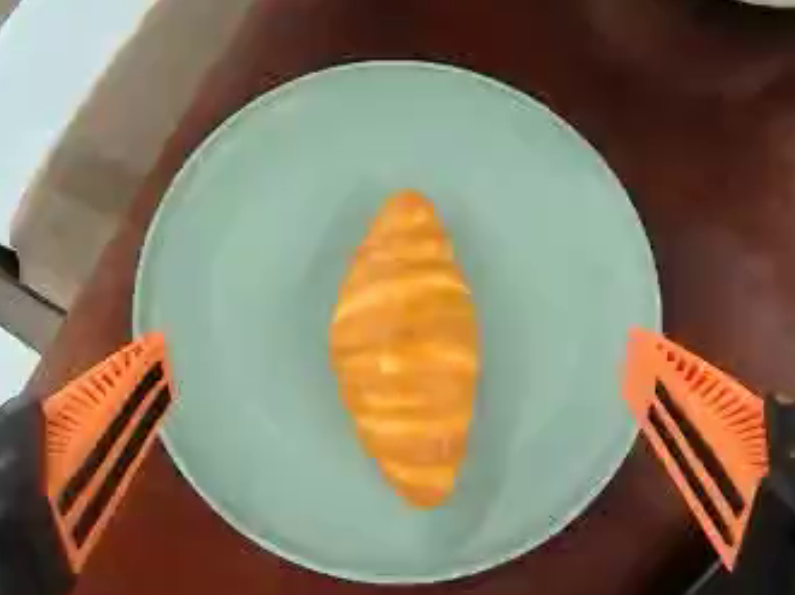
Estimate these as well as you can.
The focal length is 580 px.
left or right: which way does the croissant go to reach the green plate at (261, 220)?
Answer:
left
Is the croissant less wide than 3.8 centimeters? True or false?
Answer:
false
Tell me if the croissant is up or down from the green plate at (261, 220) in this photo.
Answer:
down
